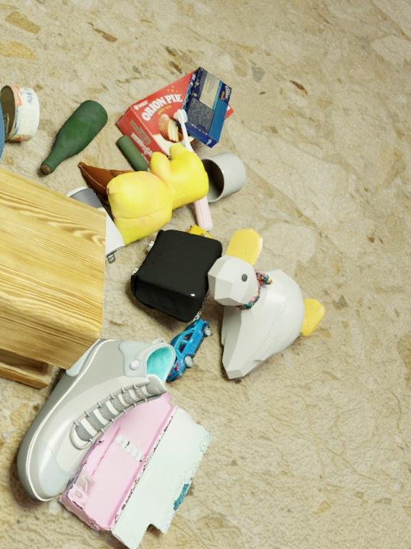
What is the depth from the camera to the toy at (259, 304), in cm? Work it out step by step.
Opposite edges: (230, 239), (313, 331)
True size across the line of sight ≈ 20.6 cm
Size in pixels = √((313 − 230)² + (331 − 239)²) = 124 px
Focal length ≈ 700 px
Depth = focal length × true size / size in pixels = 700 × 20.6 / 124 = 116.3 cm
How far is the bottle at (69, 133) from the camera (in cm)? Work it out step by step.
Opposite edges: (101, 105), (40, 174)
True size across the line of sight ≈ 15.4 cm
Size in pixels = √((101 − 40)² + (174 − 105)²) = 92 px
Depth = focal length × true size / size in pixels = 700 × 15.4 / 92 = 117.2 cm
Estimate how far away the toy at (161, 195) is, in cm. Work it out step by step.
Opposite edges: (113, 218), (202, 163)
True size across the line of sight ≈ 17.6 cm
Size in pixels = √((202 − 113)² + (218 − 163)²) = 105 px
Depth = focal length × true size / size in pixels = 700 × 17.6 / 105 = 117.3 cm
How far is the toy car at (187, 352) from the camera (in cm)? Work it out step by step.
Opposite edges: (202, 319), (166, 380)
True size across the line of sight ≈ 11.5 cm
Size in pixels = √((202 − 166)² + (380 − 319)²) = 71 px
Depth = focal length × true size / size in pixels = 700 × 11.5 / 71 = 113.4 cm
